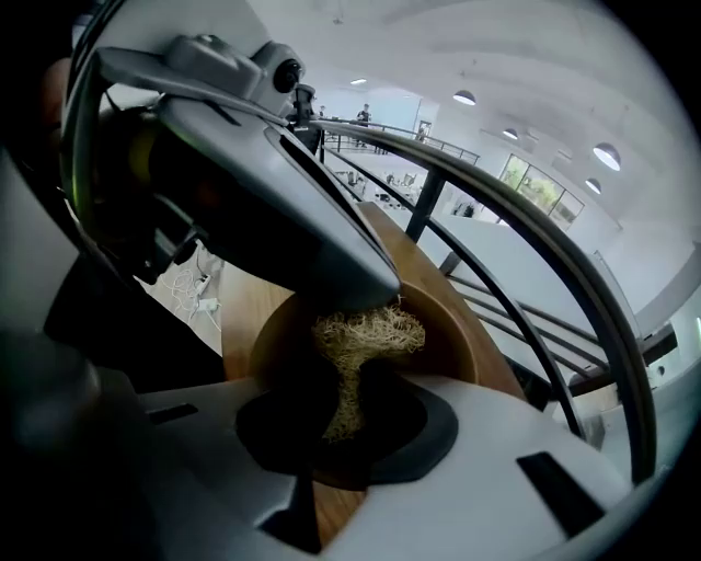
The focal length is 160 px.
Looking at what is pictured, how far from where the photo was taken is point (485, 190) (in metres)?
0.32

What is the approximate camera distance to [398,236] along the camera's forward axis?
56.4 centimetres

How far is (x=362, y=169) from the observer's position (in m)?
0.88

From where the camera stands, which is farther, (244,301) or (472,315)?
(472,315)

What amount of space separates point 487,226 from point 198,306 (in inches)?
115.29

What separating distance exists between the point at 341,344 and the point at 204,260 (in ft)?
6.45

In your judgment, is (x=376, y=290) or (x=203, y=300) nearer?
(x=376, y=290)

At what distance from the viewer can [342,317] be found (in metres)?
0.09

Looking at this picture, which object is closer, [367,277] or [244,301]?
[367,277]

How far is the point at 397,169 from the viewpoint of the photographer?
14.001 feet

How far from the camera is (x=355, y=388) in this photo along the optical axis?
0.317ft

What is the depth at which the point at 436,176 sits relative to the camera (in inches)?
17.88

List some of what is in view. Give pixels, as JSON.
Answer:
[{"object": "wooden bowl", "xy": [443, 339]}]

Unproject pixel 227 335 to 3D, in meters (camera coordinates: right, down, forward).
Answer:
(-0.260, 0.121, 0.291)

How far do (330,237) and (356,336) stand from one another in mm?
65

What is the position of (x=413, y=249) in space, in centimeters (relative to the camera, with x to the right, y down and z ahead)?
(21.4, -9.9, 52.8)

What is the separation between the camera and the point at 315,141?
2.768ft

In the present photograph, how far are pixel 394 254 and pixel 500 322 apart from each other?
201.6 centimetres
